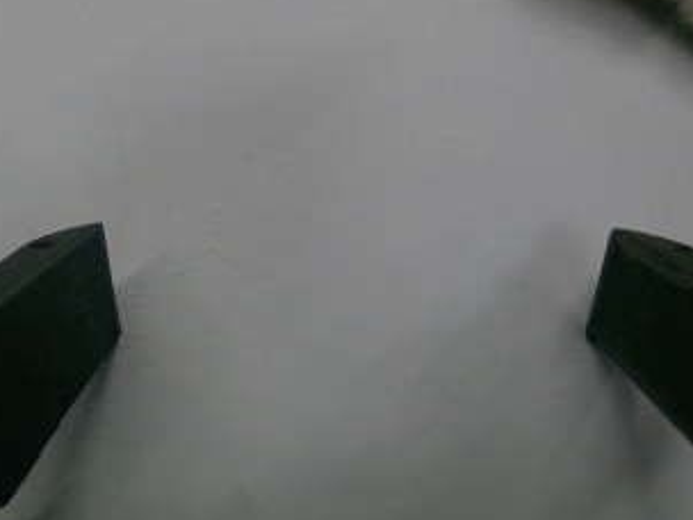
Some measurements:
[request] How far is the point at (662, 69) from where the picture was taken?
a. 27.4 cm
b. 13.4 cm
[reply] b
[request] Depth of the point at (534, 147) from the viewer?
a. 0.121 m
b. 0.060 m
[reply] a
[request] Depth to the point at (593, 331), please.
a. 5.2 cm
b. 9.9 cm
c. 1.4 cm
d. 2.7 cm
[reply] b
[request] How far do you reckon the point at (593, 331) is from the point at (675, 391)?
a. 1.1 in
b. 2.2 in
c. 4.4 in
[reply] a
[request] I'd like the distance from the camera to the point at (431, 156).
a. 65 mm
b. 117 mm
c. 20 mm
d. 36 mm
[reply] b
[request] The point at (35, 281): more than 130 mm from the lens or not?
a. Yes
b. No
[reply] b
